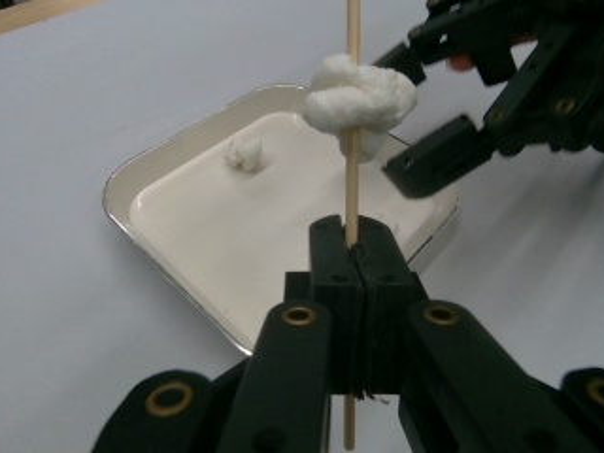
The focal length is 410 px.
Question: Taking depth into account, what's the distance between the spot at pixel (210,44) and the white tray at (151,161)?
(1) 15.6 centimetres (2) 33.9 centimetres (3) 160.0 centimetres (4) 73.7 centimetres
Answer: 1

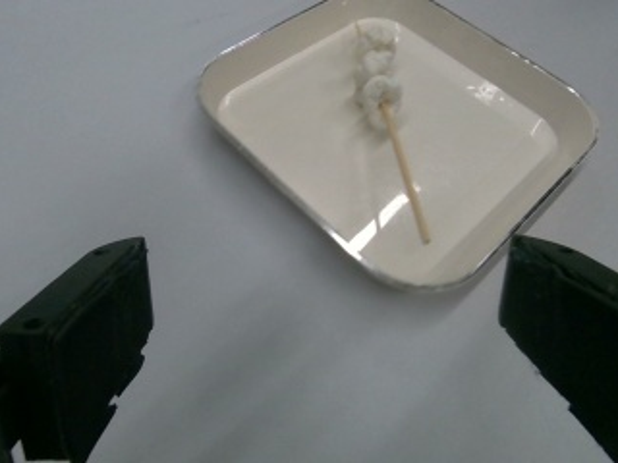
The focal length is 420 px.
Question: Taking depth into account, what's the distance between the spot at pixel (319,421) and the tray at (491,81)?
(1) 200.1 centimetres (2) 92.4 centimetres (3) 19.7 centimetres (4) 42.7 centimetres
Answer: 3

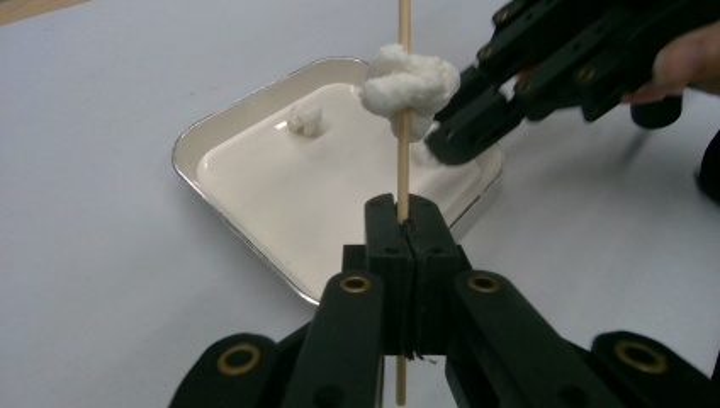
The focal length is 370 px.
Question: Taking depth into account, what's the distance between the spot at pixel (663,230) and the spot at pixel (63,345)?
(1) 31.1 centimetres (2) 18.0 centimetres
Answer: 1

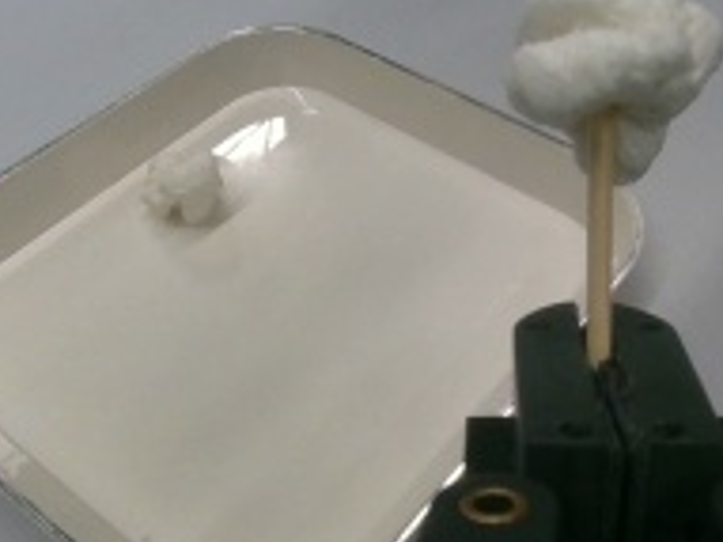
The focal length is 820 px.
Question: Taking depth into account, what's the distance between the white marshmallow at (618,51) and the thin wooden skewer at (603,157)?
Answer: 1.2 centimetres

